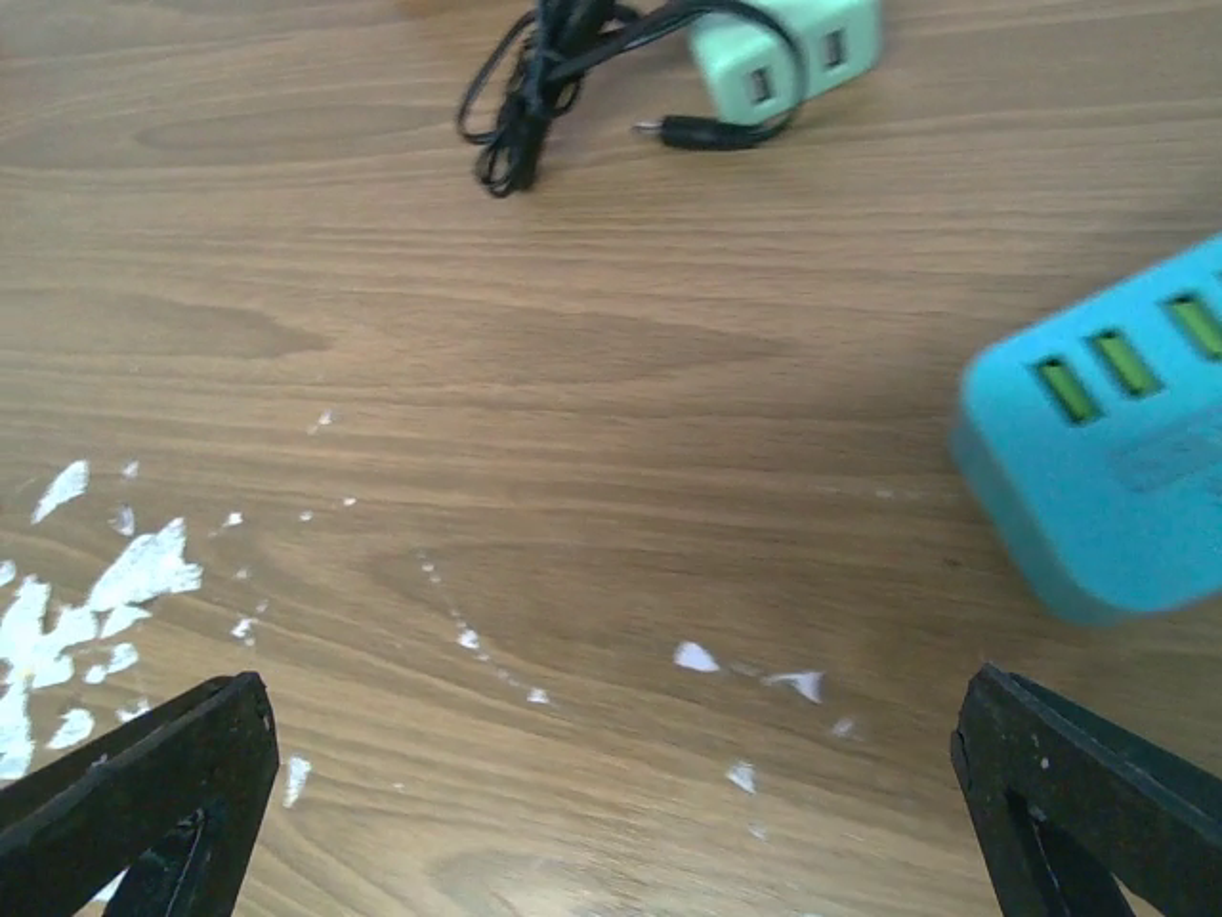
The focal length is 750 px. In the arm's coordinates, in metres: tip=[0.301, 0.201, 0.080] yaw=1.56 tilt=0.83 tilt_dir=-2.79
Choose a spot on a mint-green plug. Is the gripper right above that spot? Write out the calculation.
Mint-green plug: at (778, 52)
Going straight down, the gripper lands at: (736, 709)
Offset right in the image ~ 0.022 m
Offset up in the image ~ 0.142 m
Image right, in the arm's axes = (cos(yaw), sin(yaw)) = (cos(1.56), sin(1.56)) = (0.011, 1.000)
Image up, in the arm's axes = (-sin(yaw), cos(yaw)) = (-1.000, 0.011)
Move = offset right * image right + offset up * image up = 0.022 * (0.011, 1.000) + 0.142 * (-1.000, 0.011) = (-0.142, 0.024) m
Goal = tip + move = (0.301, 0.201) + (-0.142, 0.024) = (0.159, 0.225) m
Length of the move = sqrt((-0.142)**2 + 0.024**2) = 0.144 m
Lined up (within 0.02 m)? 0.144 >= 0.02, so no
